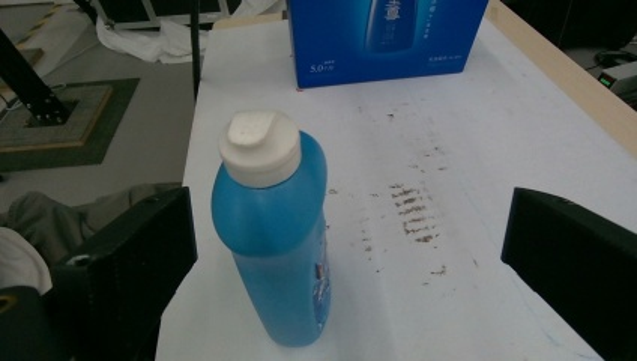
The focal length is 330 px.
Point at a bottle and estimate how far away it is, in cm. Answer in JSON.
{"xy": [271, 182], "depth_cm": 13.2}
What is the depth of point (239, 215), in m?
0.136
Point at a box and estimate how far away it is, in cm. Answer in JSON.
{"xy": [364, 41], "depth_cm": 42.4}
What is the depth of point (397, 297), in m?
0.274
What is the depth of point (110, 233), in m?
0.066
